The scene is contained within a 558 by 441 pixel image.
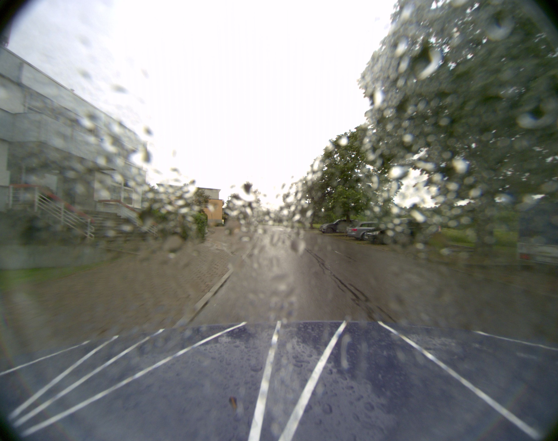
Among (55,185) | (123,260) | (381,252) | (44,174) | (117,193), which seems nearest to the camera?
(123,260)

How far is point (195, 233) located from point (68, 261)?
22.6 ft

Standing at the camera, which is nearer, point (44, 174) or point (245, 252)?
point (245, 252)

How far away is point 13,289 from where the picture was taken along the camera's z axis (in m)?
4.88

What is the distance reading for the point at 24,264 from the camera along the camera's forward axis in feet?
26.7

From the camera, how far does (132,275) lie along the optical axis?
5761mm

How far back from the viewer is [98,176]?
13.0m

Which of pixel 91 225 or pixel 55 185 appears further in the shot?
pixel 55 185

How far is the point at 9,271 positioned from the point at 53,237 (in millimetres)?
2795

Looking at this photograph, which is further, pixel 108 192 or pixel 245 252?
pixel 108 192

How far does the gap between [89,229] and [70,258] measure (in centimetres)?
129

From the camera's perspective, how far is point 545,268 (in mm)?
4992

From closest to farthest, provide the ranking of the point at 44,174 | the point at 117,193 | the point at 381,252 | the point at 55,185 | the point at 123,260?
the point at 123,260 < the point at 381,252 < the point at 44,174 < the point at 55,185 < the point at 117,193

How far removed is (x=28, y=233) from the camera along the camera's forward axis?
9.48m

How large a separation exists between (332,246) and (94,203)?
15.5 m

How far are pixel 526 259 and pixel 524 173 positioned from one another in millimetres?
2315

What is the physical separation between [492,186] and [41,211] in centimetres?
1669

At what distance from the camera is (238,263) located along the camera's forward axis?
7.66 metres

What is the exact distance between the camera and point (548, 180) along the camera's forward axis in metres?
4.42

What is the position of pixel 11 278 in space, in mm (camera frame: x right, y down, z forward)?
(-9068, 1886, 6619)

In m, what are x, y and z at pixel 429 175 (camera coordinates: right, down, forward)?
(5.16, -1.63, 6.76)

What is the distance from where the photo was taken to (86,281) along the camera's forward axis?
515 cm

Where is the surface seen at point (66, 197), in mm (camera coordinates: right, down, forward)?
(-13825, -1642, 12681)
